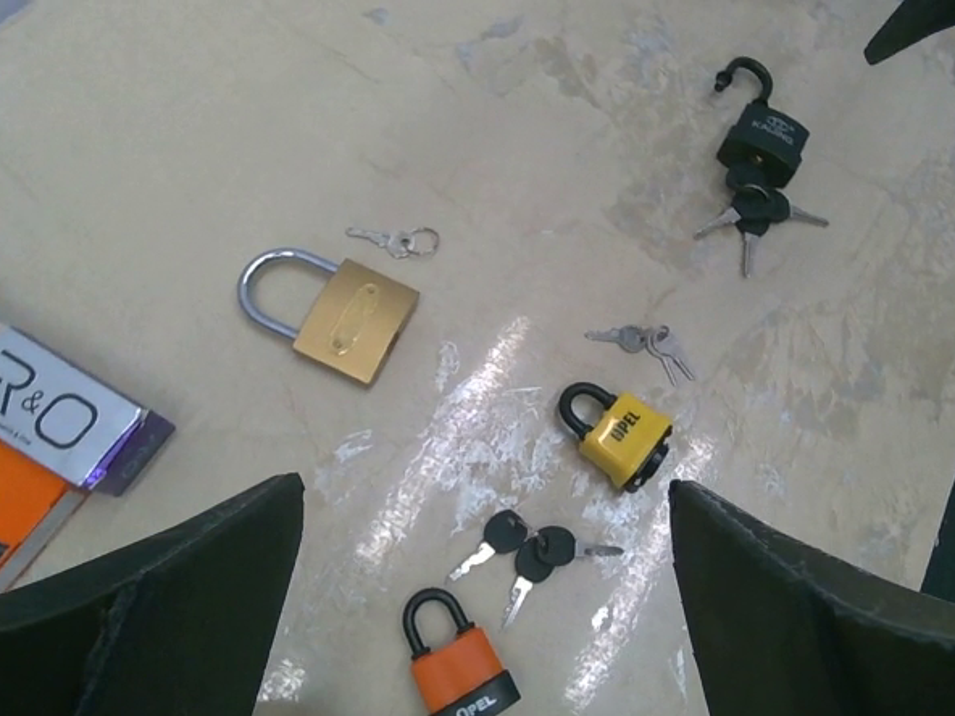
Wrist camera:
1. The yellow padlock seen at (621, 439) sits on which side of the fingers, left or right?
right
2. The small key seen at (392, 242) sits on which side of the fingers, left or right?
left
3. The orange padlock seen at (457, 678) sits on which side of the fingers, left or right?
left
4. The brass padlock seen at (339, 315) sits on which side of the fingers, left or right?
left
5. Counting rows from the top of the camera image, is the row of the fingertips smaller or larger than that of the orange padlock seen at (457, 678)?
smaller
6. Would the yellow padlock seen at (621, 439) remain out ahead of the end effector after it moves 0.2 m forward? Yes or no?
no
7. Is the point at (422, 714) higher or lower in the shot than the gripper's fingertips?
lower
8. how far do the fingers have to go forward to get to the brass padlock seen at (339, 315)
19.8 cm
